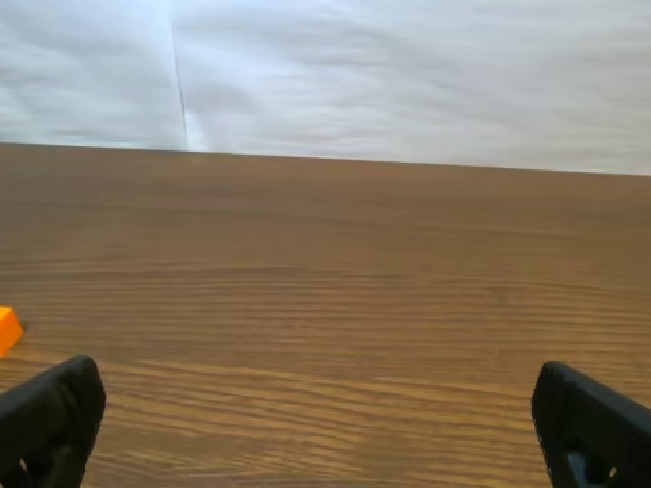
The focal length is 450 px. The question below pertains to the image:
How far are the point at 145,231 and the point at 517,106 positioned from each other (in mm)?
481

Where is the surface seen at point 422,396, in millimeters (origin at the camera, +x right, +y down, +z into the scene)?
(66, 104, 302)

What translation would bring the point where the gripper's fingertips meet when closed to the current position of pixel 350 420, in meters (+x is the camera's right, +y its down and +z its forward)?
(0.018, 0.082, 0.185)

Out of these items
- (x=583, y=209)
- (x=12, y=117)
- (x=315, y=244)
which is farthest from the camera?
(x=12, y=117)

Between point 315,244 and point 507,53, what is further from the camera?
point 507,53

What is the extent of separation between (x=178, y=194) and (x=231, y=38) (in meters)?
0.209

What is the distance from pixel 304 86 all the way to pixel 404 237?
257mm

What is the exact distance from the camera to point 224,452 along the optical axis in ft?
0.862

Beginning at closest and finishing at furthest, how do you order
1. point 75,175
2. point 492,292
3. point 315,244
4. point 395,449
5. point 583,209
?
point 395,449
point 492,292
point 315,244
point 583,209
point 75,175

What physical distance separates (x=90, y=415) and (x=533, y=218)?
510 millimetres

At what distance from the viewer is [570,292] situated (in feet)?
1.316

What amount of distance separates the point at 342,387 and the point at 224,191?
31.8 centimetres

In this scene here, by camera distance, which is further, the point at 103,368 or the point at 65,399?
the point at 103,368

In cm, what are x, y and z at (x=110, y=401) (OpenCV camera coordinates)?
(-14.2, 10.4, 28.8)

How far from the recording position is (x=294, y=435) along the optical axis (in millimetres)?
273

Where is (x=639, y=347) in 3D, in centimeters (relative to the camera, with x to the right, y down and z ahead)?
(24.4, 8.1, 34.7)

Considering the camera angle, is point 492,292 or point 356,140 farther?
point 356,140

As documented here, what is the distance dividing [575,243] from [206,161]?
46.5 cm

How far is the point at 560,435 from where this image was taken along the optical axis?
8.8cm

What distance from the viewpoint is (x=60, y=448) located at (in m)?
0.084

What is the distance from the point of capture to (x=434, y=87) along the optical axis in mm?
573

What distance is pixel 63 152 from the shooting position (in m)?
0.626

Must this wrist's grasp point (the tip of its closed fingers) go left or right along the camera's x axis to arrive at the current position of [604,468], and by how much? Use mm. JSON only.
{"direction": "right", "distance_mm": 50}

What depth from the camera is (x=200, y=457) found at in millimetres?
259

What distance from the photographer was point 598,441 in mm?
77

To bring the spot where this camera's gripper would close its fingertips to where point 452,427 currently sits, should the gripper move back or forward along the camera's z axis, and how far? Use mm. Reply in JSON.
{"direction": "forward", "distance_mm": 184}

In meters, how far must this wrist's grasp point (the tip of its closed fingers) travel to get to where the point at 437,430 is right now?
0.214
